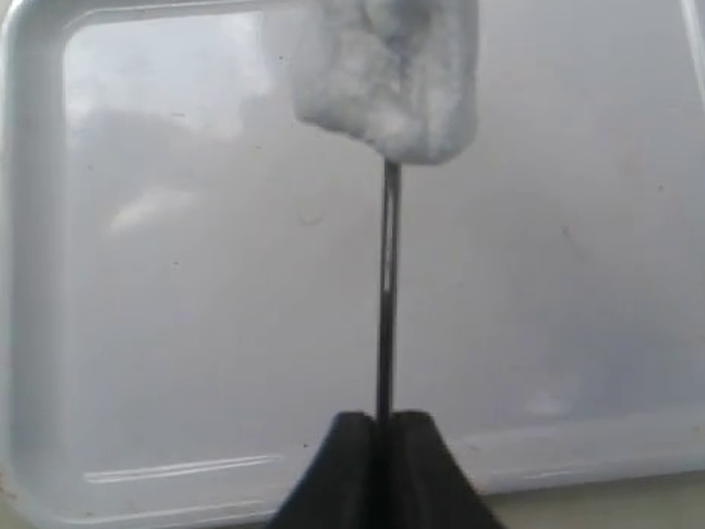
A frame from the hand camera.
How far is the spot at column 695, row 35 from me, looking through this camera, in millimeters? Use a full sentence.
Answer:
The z-distance from the camera to the spot at column 695, row 35 is 268 millimeters.
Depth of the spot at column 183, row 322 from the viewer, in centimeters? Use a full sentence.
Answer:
Along the camera's viewing axis, the spot at column 183, row 322 is 25.4 centimeters out.
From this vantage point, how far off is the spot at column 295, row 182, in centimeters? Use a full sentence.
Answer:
Along the camera's viewing axis, the spot at column 295, row 182 is 26.3 centimeters out.
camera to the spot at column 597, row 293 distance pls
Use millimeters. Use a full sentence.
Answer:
Seen from the camera, the spot at column 597, row 293 lies at a depth of 249 millimeters.
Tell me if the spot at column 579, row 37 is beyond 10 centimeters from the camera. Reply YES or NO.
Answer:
YES
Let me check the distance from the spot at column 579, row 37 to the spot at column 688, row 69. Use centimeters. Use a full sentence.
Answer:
The straight-line distance between the spot at column 579, row 37 and the spot at column 688, row 69 is 4.1 centimeters.
